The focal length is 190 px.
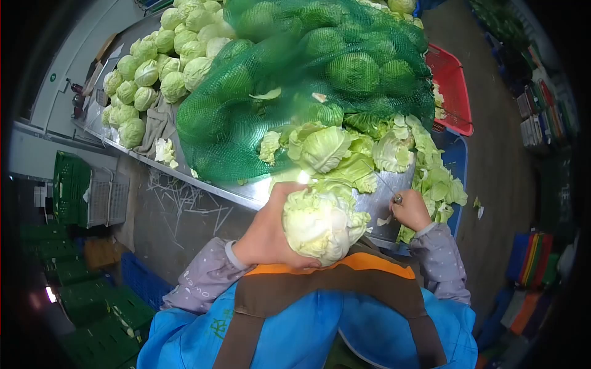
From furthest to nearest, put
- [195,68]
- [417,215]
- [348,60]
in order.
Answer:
[195,68], [348,60], [417,215]

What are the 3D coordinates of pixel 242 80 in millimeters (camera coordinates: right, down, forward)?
(-151, -278, 458)

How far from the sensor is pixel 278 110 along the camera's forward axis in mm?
520

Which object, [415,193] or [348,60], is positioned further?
[348,60]

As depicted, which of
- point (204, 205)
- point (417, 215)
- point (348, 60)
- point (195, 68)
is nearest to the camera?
point (417, 215)

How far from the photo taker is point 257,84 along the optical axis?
486mm

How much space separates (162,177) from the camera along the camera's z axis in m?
1.468

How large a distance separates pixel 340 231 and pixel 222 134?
1.176 ft

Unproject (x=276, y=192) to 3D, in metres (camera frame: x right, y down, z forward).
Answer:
(-0.028, 0.016, 0.251)

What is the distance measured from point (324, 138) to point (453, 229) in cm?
78.0

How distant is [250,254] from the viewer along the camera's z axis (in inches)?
9.30

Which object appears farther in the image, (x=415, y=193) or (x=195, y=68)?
(x=195, y=68)

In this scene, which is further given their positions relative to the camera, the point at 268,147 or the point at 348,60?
the point at 268,147

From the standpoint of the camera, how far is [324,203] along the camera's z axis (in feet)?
0.783

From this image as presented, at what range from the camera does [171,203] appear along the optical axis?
4.680 feet

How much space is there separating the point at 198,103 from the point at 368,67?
0.429 metres

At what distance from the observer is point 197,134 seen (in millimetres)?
417

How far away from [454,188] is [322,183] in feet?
2.280

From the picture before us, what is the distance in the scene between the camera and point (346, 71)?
0.408 m

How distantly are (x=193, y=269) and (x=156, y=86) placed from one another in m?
0.792

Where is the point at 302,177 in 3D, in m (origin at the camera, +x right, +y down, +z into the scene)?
(0.013, -0.009, 0.507)

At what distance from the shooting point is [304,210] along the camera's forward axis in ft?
0.778

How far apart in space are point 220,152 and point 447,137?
106.0cm
